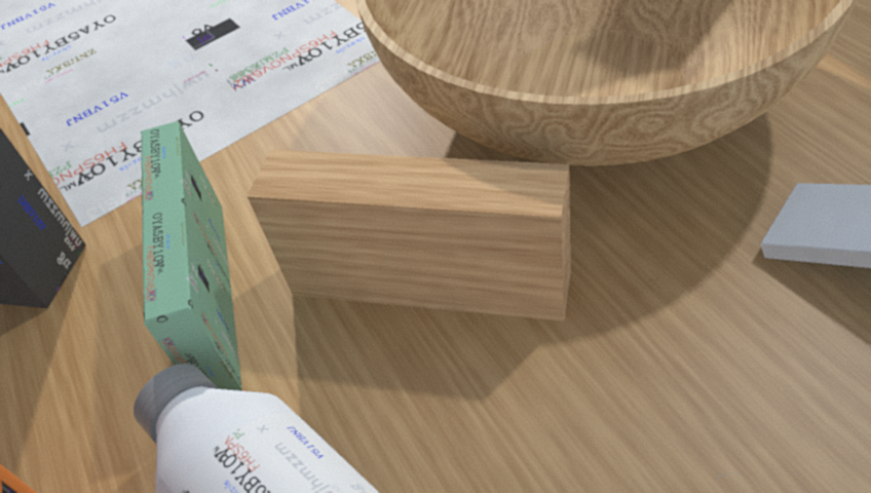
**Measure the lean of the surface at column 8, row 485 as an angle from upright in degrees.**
0

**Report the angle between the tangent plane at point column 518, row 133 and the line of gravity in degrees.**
13

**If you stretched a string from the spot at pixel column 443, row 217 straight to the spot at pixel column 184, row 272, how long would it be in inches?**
4.0

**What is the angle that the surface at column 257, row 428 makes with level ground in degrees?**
26

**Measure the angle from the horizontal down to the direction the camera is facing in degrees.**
49

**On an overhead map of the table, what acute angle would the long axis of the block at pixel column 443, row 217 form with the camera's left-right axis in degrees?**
12

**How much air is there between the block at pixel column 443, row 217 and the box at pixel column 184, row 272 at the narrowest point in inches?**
1.1

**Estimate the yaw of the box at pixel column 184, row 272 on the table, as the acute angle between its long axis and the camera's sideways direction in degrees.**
75

